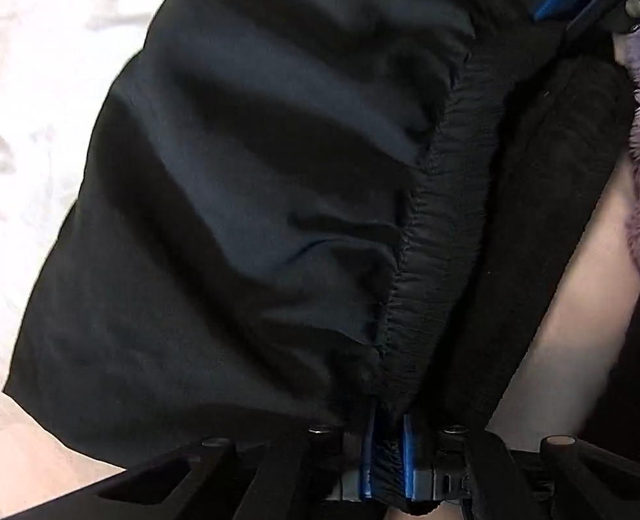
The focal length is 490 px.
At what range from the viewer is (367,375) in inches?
5.99

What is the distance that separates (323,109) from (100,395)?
13.2cm

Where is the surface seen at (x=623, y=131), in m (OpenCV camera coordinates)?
(0.116, -0.053, 0.158)

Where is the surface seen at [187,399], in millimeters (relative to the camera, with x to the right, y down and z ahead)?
(-47, 47, 160)

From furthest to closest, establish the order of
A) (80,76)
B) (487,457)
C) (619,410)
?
(80,76) > (619,410) > (487,457)

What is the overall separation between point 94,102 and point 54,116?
0.100 ft

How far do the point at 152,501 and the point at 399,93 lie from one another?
0.142 meters

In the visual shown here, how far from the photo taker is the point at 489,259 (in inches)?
6.19

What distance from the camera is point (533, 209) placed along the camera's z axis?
156mm

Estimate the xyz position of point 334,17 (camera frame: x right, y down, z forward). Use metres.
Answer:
(0.003, -0.089, 0.163)

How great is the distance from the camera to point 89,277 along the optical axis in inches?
6.53

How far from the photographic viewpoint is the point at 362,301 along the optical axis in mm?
156

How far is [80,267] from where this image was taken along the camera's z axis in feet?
0.552

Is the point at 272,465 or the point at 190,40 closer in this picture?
the point at 272,465

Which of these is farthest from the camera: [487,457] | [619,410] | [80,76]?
[80,76]

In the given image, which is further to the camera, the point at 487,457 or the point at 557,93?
the point at 557,93

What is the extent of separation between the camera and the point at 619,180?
166 millimetres

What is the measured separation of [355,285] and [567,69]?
0.121 m

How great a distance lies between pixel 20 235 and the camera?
22.2 centimetres

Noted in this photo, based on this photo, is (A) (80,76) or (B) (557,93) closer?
(B) (557,93)

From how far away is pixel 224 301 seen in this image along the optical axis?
16.1 centimetres

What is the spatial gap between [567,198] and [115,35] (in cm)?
23.9

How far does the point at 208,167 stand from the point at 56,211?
11.0cm
